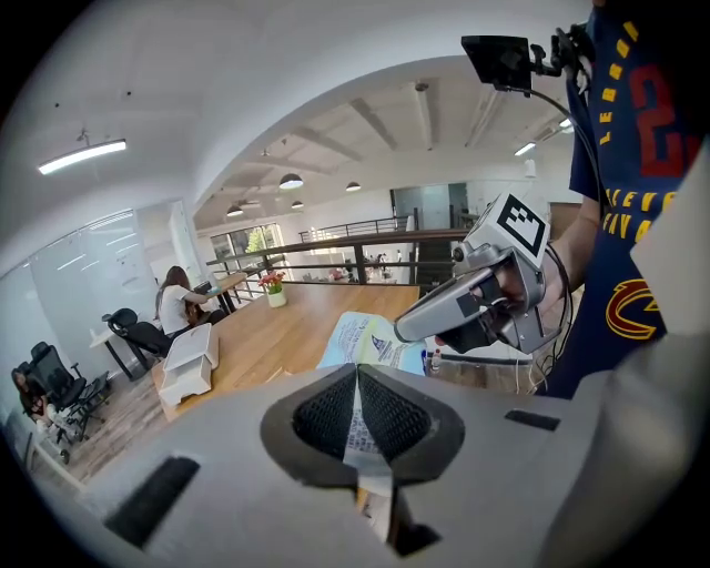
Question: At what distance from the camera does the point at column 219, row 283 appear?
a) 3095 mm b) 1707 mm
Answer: b

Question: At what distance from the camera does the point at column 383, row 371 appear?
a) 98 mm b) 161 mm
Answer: a

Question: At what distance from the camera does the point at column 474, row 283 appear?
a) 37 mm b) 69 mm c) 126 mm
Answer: c

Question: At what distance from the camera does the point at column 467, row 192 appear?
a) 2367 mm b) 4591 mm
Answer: b

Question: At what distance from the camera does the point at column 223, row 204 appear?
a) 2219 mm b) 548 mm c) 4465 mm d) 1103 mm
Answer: c

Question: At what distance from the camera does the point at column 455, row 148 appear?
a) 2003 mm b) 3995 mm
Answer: b

